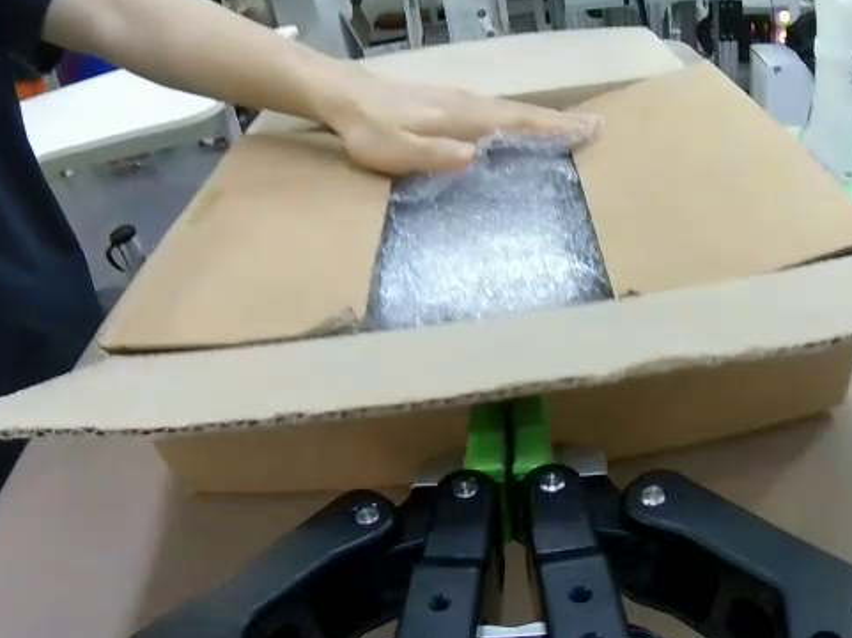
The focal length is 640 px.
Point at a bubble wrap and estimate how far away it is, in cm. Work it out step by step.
Pixel: (491, 238)
Edge pixels: (382, 242), (587, 212)
Apparent size = √((587 − 382)² + (242 − 212)²) = 207 px
Actual size ≈ 9.6 cm
Depth = focal length × actual size / apparent size = 640 × 9.6 / 207 = 29.7 cm
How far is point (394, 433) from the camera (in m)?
0.270
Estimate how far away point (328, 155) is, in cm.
39.5
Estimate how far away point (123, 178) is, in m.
3.261
